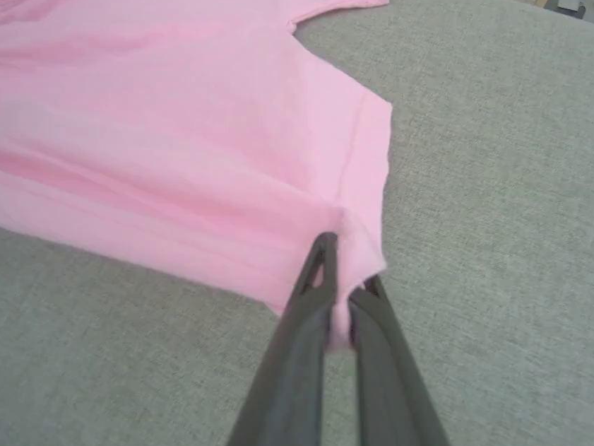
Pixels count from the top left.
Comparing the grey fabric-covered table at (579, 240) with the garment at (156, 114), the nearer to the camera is the grey fabric-covered table.
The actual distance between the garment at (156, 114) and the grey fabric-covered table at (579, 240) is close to 24.2cm.
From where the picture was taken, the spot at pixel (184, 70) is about 22.0cm away.
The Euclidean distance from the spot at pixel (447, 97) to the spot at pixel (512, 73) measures 5.2cm.
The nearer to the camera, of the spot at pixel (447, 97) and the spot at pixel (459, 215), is the spot at pixel (459, 215).
